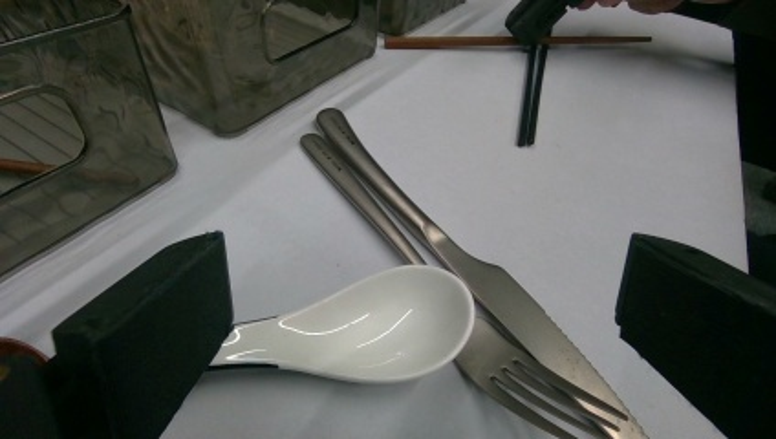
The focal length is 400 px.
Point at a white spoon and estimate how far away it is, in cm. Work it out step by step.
Location: (387, 330)
Endpoints: (328, 297), (359, 382)
Size in pixels = √((359 - 328)² + (382 - 297)²) = 90 px
Actual size ≈ 3.3 cm
Depth = focal length · actual size / size in pixels = 400 · 3.3 / 90 = 14.7 cm
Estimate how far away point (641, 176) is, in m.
0.24
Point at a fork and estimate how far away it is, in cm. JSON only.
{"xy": [496, 363], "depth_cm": 14.6}
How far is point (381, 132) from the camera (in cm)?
24.1
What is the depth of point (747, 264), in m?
0.21
